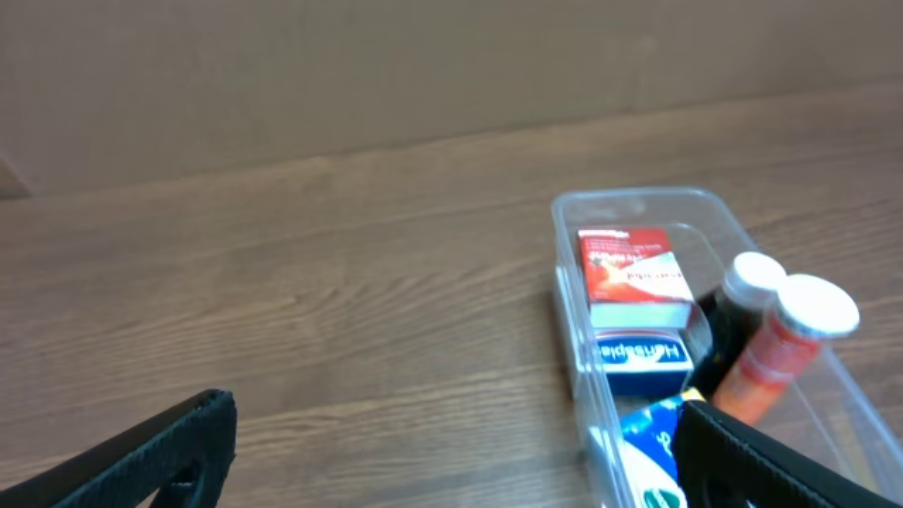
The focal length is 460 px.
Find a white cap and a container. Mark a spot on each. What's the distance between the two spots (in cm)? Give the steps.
White cap: pixel (754, 277), depth ≈ 27.4 cm
Container: pixel (823, 421), depth ≈ 26.6 cm
Offset across the image ≈ 9.2 cm
Depth offset = 27.4 - 26.6 = 0.8 cm
Straight-line distance = √(offset across the image² + depth offset²) = √(9.2² + 0.8²) = 9.2 cm
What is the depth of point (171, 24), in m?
0.484
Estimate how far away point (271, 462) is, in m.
0.323
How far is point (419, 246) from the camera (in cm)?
47.8
